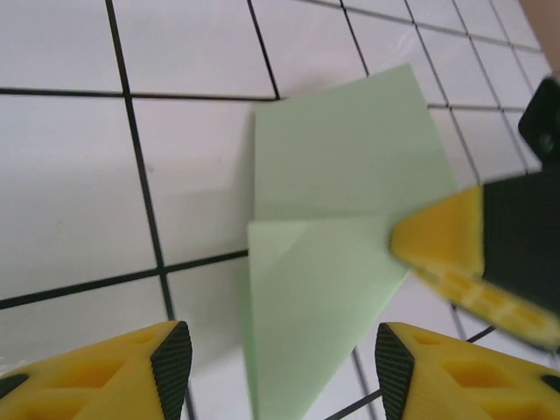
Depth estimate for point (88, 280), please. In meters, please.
Around 0.157 meters
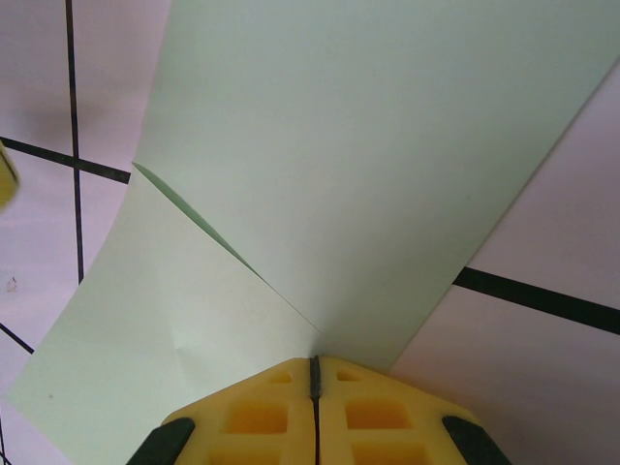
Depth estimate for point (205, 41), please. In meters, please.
Around 0.087 meters
